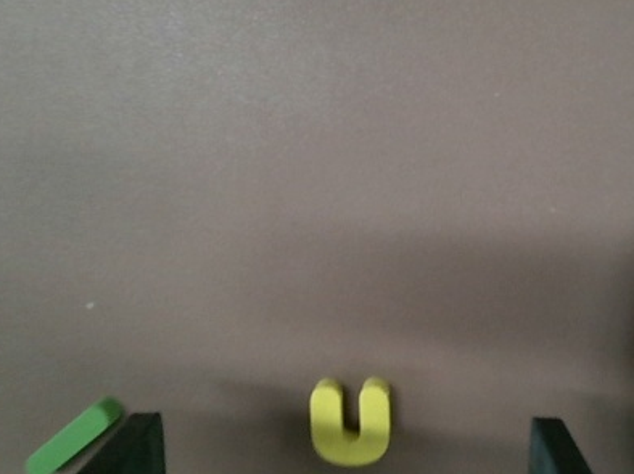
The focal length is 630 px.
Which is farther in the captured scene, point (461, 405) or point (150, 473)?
point (461, 405)

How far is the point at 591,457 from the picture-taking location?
182 mm

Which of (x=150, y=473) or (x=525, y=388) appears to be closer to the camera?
(x=150, y=473)

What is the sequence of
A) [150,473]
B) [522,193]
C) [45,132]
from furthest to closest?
1. [45,132]
2. [522,193]
3. [150,473]

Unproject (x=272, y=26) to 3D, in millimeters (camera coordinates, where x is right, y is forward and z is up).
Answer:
(-13, 184, 62)

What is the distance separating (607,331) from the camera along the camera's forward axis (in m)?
0.177

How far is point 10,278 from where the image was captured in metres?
0.206

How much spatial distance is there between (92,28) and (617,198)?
0.539ft

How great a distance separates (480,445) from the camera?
188 millimetres

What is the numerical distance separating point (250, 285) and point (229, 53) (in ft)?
0.229

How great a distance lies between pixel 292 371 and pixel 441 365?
0.046 m

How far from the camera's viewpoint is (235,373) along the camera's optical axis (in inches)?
7.79

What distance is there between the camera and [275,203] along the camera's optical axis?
0.623ft

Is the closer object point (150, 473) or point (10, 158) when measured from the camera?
point (150, 473)

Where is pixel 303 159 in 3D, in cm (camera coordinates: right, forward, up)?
(-0.4, 18.7, 2.3)

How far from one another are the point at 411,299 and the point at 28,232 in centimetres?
12.0

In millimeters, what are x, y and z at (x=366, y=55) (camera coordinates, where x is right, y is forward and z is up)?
(15, 180, 53)

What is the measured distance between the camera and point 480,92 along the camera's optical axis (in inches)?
6.94

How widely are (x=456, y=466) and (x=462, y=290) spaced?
0.181 feet

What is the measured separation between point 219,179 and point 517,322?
0.325 feet

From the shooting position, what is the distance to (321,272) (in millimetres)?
190

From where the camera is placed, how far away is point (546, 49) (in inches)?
6.76

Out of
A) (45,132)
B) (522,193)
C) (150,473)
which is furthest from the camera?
(45,132)
